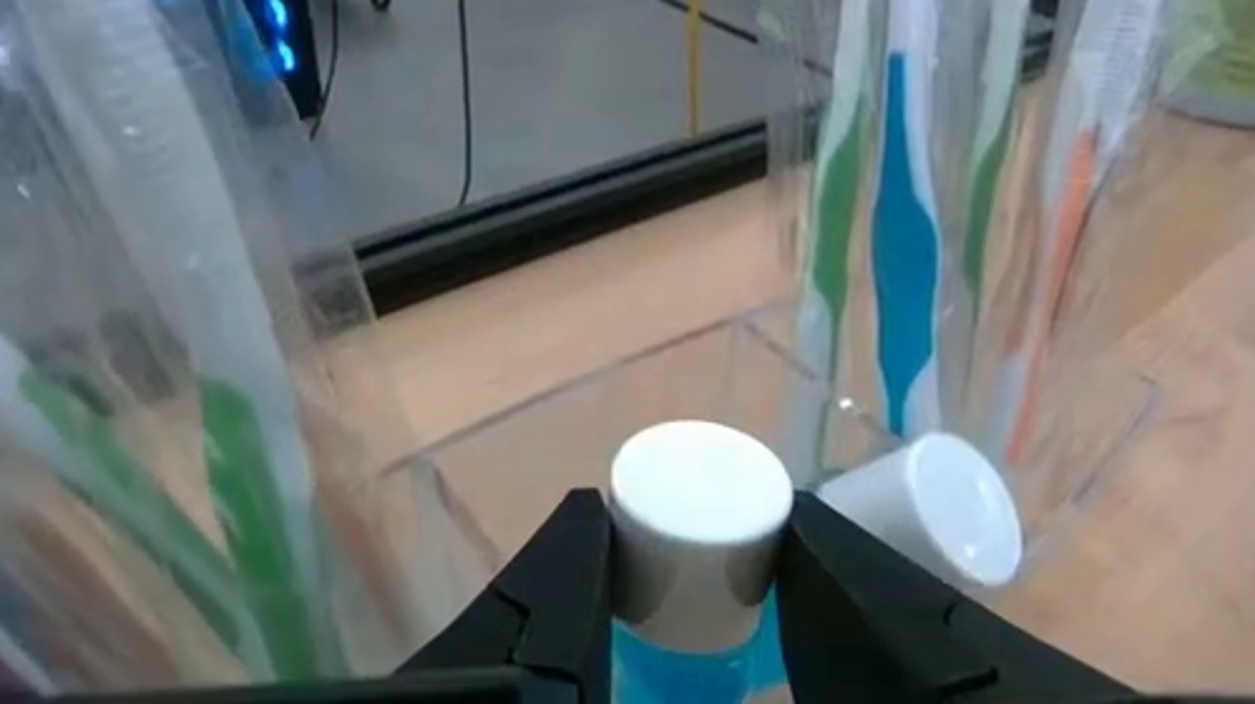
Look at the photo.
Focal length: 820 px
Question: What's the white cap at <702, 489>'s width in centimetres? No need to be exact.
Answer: around 2 cm

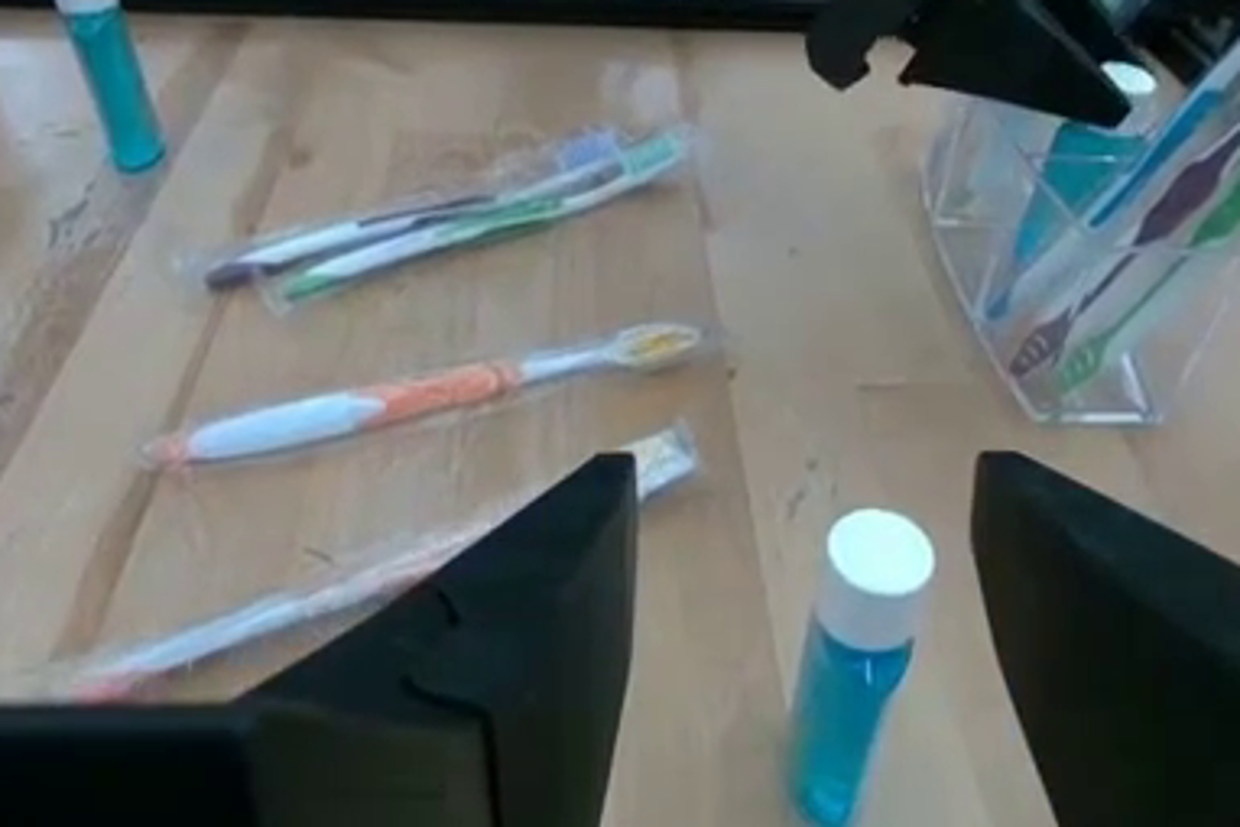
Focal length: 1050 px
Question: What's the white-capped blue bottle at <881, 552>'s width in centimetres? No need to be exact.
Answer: around 2 cm

